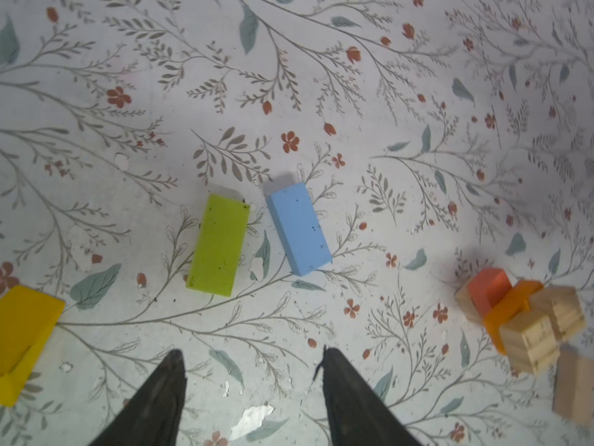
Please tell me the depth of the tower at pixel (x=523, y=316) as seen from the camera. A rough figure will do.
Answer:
Depth: 22 cm.
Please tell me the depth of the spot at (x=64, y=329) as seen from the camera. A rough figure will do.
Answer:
Depth: 13 cm.
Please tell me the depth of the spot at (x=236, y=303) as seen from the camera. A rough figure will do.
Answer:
Depth: 18 cm.
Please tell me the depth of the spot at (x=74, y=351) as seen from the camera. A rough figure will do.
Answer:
Depth: 13 cm.
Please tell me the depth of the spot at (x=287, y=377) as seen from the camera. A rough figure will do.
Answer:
Depth: 19 cm.
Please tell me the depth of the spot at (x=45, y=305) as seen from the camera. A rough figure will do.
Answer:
Depth: 13 cm.
